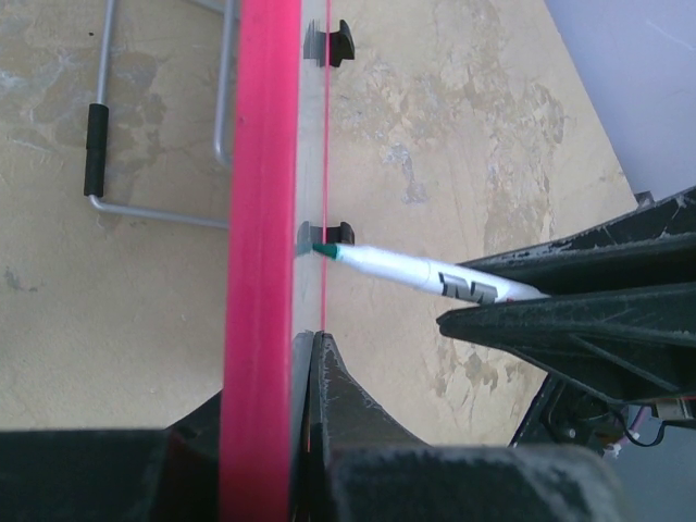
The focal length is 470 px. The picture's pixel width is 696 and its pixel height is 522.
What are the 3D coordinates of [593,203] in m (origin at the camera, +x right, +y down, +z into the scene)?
(0.305, -0.071, 0.591)

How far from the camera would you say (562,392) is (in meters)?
0.487

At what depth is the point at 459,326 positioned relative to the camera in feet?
0.499

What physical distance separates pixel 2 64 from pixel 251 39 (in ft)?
0.846

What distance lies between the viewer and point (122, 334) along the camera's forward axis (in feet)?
0.862

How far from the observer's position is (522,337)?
0.506 feet

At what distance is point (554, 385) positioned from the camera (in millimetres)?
494

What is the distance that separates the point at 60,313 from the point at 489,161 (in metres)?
0.401

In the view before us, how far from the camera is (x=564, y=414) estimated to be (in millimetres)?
486

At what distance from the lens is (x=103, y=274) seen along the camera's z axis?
26.1cm

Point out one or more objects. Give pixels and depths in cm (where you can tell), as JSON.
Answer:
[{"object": "marker", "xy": [427, 274], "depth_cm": 13.4}, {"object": "wire stand", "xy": [97, 150]}]

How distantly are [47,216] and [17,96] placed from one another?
6.7 cm

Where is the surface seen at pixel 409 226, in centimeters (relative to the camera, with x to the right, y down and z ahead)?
(5.2, -2.9, 40.4)

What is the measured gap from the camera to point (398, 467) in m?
0.032

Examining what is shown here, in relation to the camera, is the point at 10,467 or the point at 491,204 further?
the point at 491,204

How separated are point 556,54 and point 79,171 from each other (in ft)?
1.832

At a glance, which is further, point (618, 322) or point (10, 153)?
point (10, 153)

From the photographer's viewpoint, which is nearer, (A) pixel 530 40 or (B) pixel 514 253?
(B) pixel 514 253
